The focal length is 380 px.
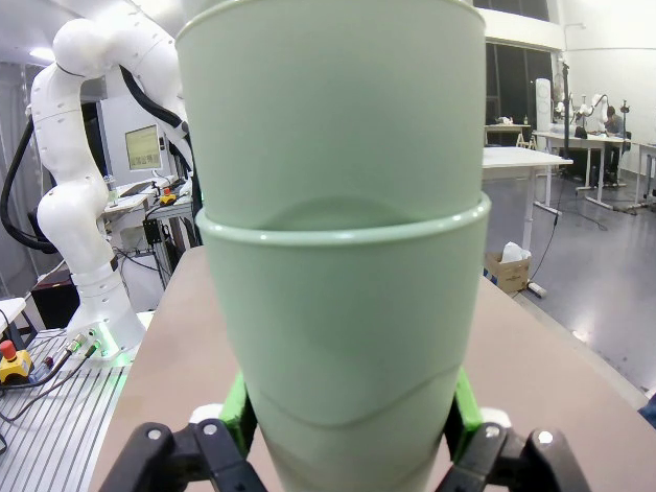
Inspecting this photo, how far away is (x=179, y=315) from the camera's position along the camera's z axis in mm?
626

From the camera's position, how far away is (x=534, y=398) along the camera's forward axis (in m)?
0.353

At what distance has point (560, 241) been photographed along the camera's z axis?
293.0cm

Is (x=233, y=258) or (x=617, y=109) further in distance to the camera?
(x=617, y=109)

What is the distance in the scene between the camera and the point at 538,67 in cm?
541.1

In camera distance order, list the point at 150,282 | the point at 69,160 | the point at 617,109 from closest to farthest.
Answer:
the point at 69,160
the point at 150,282
the point at 617,109

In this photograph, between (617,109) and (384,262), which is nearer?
(384,262)

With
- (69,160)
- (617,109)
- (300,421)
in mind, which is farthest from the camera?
(617,109)

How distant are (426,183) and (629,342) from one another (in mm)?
2294

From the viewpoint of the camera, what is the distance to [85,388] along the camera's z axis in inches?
25.34

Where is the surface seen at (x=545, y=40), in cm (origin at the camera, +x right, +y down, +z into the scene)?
(375.1, -360.2, 500.3)

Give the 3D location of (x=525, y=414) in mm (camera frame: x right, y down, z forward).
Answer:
(214, 179, 335)

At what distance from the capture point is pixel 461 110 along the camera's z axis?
0.212 feet

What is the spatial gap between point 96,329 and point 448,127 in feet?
2.851

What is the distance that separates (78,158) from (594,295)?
2753mm

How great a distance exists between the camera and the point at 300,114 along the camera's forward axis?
0.060 metres

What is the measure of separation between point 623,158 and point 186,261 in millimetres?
6144

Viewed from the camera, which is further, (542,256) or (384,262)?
(542,256)

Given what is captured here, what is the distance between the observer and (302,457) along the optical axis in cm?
9.4

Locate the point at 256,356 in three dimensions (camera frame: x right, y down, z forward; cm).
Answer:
(-1.7, 2.6, 8.5)

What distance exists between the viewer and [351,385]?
79mm

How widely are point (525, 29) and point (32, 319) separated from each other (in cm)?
769.5

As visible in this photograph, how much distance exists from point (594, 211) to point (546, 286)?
7.298 feet
